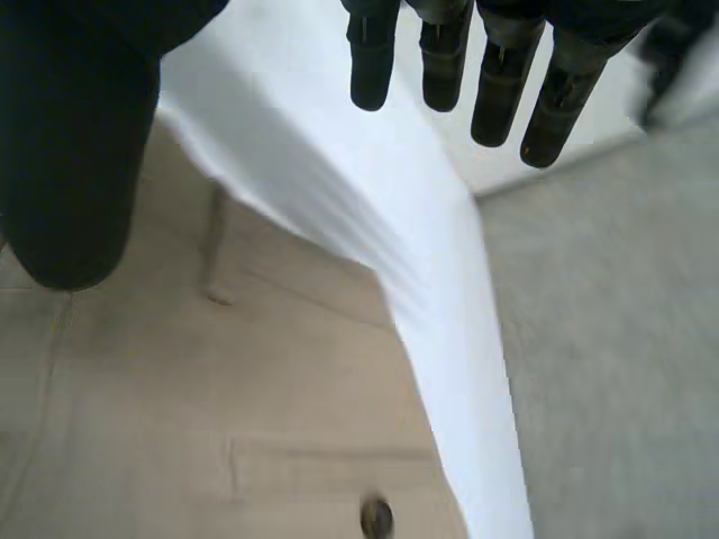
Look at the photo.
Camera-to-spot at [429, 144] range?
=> Approximately 71.7cm.
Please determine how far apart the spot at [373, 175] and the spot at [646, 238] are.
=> Approximately 46.2cm.
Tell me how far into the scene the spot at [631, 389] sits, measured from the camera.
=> Approximately 57.4cm.
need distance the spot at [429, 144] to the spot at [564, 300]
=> Approximately 32.6cm.
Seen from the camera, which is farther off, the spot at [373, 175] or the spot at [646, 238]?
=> The spot at [646, 238].
